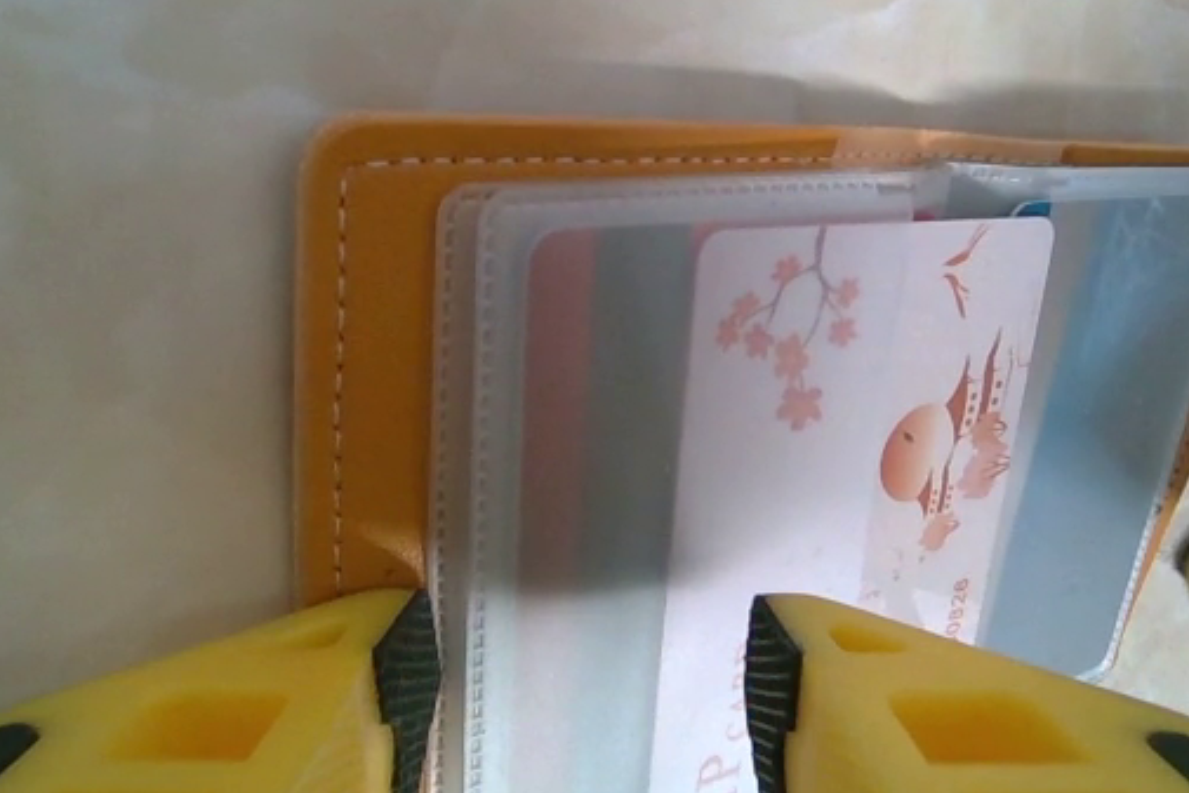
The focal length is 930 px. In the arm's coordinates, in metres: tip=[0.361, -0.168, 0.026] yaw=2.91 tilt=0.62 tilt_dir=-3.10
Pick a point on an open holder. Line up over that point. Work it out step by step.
Open holder: pixel (366, 361)
Where the gripper would land: (578, 626)
Error right in the picture ≈ -0.019 m
Error up in the picture ≈ 0.032 m
Picture right, in the arm's axes = (cos(yaw), sin(yaw)) = (cos(2.91), sin(2.91)) = (-0.973, 0.230)
Picture up, in the arm's axes = (-sin(yaw), cos(yaw)) = (-0.230, -0.973)
Move = error right · picture right + error up · picture up = -0.019 · (-0.973, 0.230) + 0.032 · (-0.230, -0.973) = (0.011, -0.036) m
Goal = tip + move = (0.361, -0.168) + (0.011, -0.036) = (0.372, -0.204) m
Length of the move = √(0.011² + (-0.036)²) = 0.038 m
Already lined up (within 0.02 m)? 0.038 ≥ 0.02, so no
